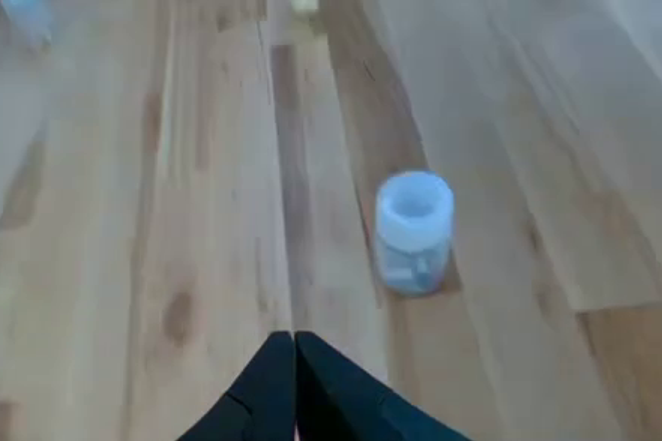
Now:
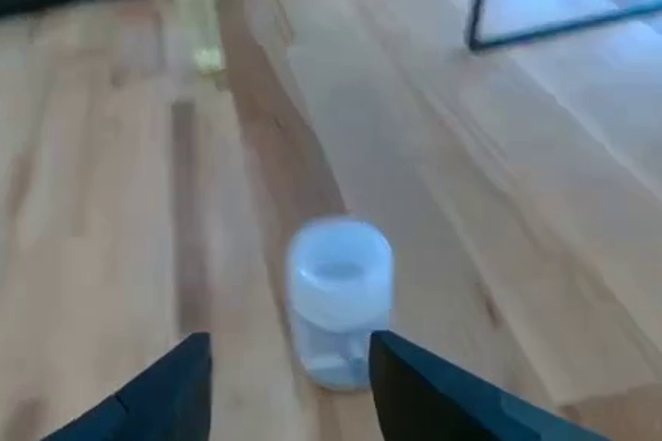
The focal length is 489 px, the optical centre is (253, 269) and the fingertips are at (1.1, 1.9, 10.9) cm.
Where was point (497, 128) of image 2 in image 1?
[571, 75]
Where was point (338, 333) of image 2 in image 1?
[410, 254]
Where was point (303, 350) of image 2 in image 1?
[382, 264]
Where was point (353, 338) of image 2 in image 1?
[421, 258]
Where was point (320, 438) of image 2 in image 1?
[392, 329]
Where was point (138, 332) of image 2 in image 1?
[256, 244]
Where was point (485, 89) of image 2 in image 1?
[567, 33]
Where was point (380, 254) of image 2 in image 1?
[445, 200]
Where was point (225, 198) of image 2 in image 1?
[322, 139]
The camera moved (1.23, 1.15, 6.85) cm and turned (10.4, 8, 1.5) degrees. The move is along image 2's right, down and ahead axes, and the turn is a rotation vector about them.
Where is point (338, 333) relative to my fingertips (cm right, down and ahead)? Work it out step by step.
In image 1: (410, 254)
Lens distortion: small
Corrected for the turn = (410, 254) rotated by (-10.4, -8, -1.5) degrees = (339, 339)
Shift in y = 339 - 333 = 6 px, too small to triangulate
Depth ≈ 15.1 cm
Right of the camera = (x - centre x) * depth / focal length = (338 - 253) * 15.1 / 489 = 2.6 cm
Down from the camera = (y - centre y) * depth / focal length = (333 - 269) * 15.1 / 489 = 2.0 cm
Offset = (right, down, depth) - fingertips = (2.6, 2.0, 15.1) - (1.1, 1.9, 10.9) = (1.5, 0.1, 4.2) cm
Between the fingers? no
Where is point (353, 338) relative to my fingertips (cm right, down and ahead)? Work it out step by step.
In image 1: (421, 258)
Lens distortion: small
Corrected for the turn = (421, 258) rotated by (-10.4, -8, -1.5) degrees = (350, 343)
Shift in y = 343 - 338 = 5 px, too small to triangulate
Depth ≈ 15.3 cm
Right of the camera = (x - centre x) * depth / focal length = (353 - 253) * 15.3 / 489 = 3.1 cm
Down from the camera = (y - centre y) * depth / focal length = (338 - 269) * 15.3 / 489 = 2.2 cm
Offset = (right, down, depth) - fingertips = (3.1, 2.2, 15.3) - (1.1, 1.9, 10.9) = (2.0, 0.3, 4.4) cm
Between the fingers? no
